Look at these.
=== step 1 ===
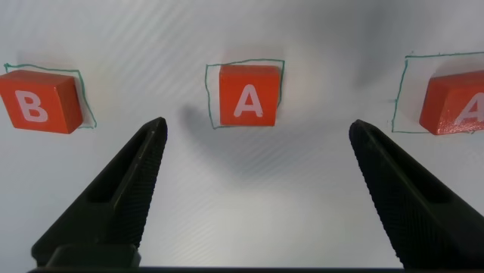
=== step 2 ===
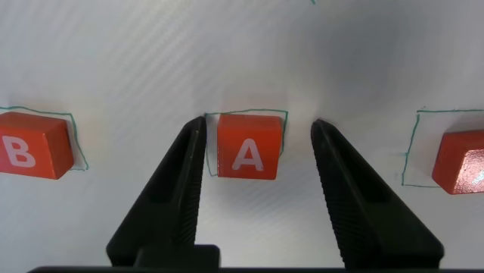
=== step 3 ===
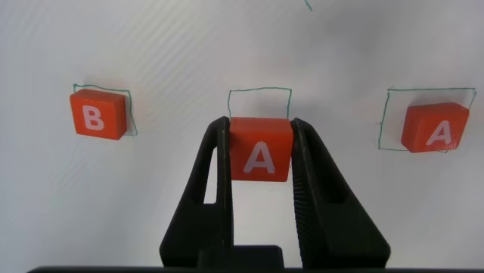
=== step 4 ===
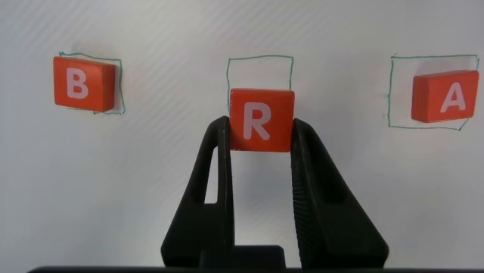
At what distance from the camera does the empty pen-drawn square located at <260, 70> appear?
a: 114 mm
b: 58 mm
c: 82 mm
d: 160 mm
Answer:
d: 160 mm
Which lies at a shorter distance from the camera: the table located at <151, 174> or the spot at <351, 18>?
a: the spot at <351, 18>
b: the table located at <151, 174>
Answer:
a: the spot at <351, 18>
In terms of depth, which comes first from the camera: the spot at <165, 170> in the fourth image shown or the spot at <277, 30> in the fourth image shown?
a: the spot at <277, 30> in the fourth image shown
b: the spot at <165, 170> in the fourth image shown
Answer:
a: the spot at <277, 30> in the fourth image shown
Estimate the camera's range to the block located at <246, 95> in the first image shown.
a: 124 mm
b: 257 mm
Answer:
a: 124 mm
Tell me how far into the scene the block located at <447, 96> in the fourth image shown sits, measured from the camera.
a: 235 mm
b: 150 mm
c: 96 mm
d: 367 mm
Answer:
b: 150 mm
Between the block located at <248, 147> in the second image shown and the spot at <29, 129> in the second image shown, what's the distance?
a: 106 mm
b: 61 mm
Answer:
a: 106 mm
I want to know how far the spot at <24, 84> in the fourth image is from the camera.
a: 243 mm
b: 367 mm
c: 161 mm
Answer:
c: 161 mm
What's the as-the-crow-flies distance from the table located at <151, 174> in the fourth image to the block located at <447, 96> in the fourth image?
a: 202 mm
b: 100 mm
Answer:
a: 202 mm
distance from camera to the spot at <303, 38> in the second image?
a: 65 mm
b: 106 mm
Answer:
b: 106 mm
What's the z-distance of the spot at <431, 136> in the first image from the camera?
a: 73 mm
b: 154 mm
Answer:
b: 154 mm
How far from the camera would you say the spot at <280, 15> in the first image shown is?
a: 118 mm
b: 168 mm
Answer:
a: 118 mm
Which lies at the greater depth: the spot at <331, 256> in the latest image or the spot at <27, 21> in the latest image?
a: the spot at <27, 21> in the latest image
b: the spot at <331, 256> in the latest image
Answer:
a: the spot at <27, 21> in the latest image
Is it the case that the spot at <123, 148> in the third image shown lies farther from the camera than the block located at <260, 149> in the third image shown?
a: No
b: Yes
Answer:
b: Yes
